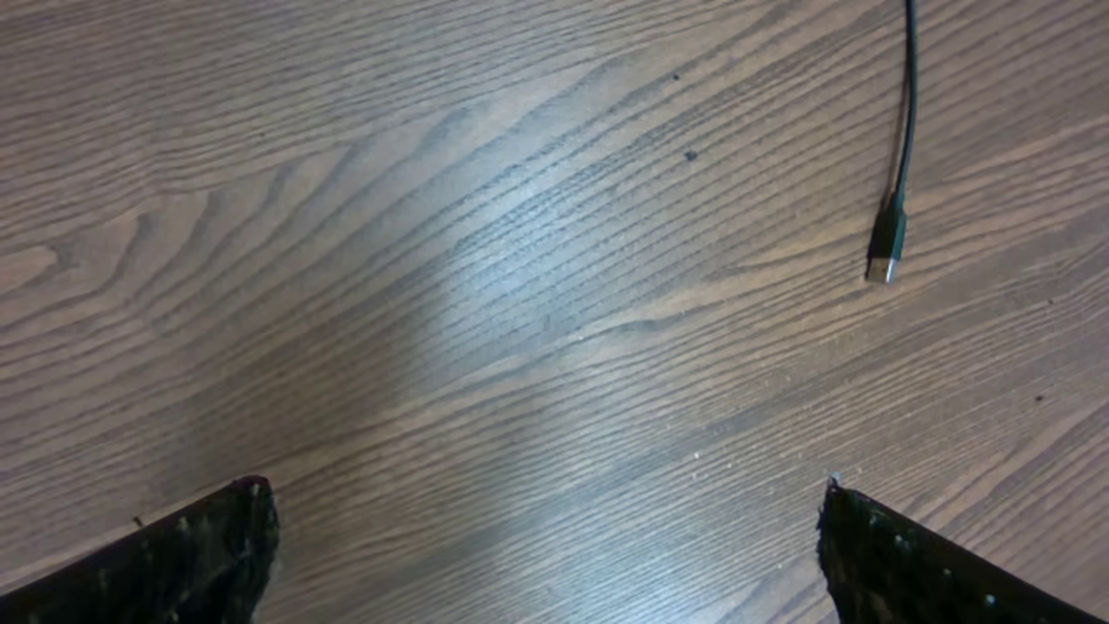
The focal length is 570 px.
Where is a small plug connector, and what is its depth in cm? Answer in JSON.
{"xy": [888, 240], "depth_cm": 30.8}
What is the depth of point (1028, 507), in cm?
33.5
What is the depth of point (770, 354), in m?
0.30
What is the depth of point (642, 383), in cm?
28.7
